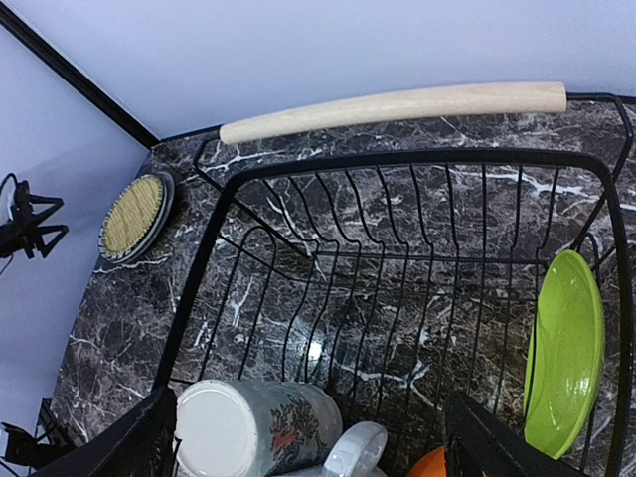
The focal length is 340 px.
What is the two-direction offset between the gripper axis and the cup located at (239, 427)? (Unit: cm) left 4.2, down 9.5
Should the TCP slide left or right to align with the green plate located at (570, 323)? right
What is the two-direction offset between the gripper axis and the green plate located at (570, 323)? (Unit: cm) right 18.6, down 4.8
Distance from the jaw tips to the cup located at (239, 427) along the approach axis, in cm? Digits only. 5.3
